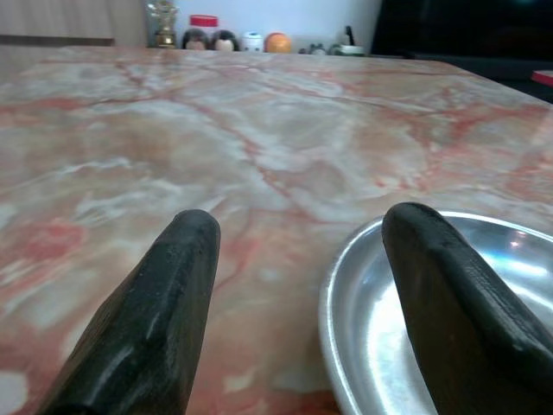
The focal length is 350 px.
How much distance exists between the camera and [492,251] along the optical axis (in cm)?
22.2

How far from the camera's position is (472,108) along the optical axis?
55.6 centimetres

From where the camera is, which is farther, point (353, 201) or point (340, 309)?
point (353, 201)

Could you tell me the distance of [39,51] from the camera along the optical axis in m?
0.81

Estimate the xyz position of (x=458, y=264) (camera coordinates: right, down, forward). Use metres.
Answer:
(0.035, 0.011, 0.069)

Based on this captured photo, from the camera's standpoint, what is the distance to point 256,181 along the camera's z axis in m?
0.31

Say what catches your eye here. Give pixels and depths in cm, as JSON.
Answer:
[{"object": "plate", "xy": [382, 333], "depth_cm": 18.5}]

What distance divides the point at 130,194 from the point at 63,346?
5.39 inches

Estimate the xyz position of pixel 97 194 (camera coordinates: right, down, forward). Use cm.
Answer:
(-14.6, -1.1, 27.8)

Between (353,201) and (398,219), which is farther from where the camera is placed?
(353,201)

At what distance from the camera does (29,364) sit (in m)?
0.16

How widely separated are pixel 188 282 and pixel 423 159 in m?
0.36

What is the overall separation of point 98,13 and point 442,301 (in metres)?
0.96

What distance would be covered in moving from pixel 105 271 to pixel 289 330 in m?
0.12

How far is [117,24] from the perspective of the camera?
32.75 inches

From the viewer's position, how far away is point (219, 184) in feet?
1.00

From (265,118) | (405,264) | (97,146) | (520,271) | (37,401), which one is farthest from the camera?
(265,118)

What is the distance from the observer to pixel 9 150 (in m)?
0.33
